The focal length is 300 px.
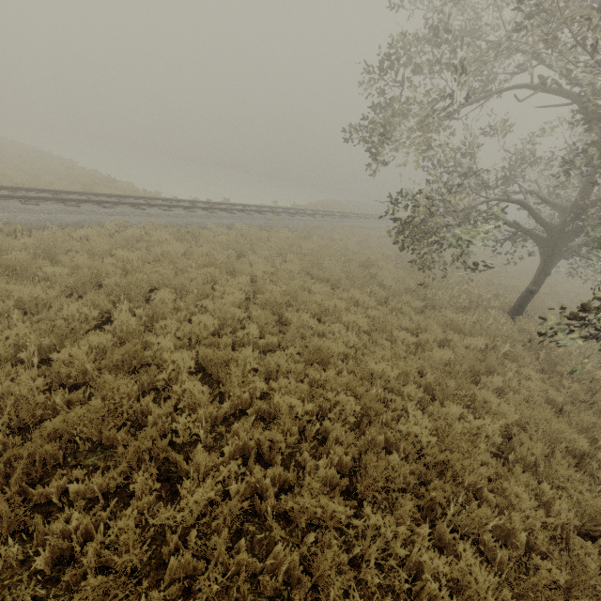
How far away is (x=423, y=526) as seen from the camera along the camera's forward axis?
11.6ft

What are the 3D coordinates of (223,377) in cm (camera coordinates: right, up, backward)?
(-140, -140, -543)

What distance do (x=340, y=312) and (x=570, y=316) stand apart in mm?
4716

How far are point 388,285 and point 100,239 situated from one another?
32.6 ft

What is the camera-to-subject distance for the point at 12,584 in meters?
2.63

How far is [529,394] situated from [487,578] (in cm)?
517

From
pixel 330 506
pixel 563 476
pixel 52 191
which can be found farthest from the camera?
pixel 52 191

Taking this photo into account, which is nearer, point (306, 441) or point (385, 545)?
point (385, 545)

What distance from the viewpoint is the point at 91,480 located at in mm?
3348

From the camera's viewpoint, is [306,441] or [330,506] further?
[306,441]

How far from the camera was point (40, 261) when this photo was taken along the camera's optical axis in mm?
7527

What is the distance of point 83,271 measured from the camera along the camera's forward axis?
6.74m

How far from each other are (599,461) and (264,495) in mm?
5960

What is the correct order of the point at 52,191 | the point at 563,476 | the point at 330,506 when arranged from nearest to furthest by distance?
the point at 330,506
the point at 563,476
the point at 52,191

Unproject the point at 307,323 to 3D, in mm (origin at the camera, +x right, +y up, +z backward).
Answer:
(175, -570, -7449)

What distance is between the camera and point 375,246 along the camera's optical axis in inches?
731

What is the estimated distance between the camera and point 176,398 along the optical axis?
445 centimetres

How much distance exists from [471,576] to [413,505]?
865 millimetres

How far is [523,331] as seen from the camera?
1007 cm

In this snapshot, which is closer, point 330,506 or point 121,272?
point 330,506

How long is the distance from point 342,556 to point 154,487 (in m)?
2.16
